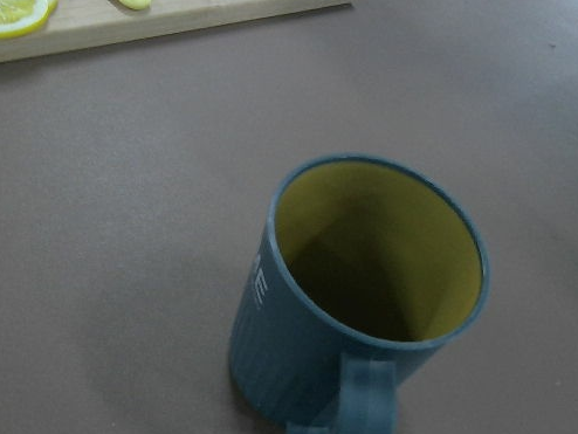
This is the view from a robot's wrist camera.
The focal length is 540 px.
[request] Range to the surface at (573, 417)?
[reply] The distance from the camera to the surface at (573, 417) comes out to 27.3 cm.
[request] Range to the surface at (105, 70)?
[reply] The distance from the camera to the surface at (105, 70) comes out to 34.7 cm.
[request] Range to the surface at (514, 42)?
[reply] The distance from the camera to the surface at (514, 42) comes out to 52.2 cm.
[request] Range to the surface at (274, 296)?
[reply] The distance from the camera to the surface at (274, 296) comes out to 17.8 cm.
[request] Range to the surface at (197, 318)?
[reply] The distance from the camera to the surface at (197, 318) comes out to 25.6 cm.
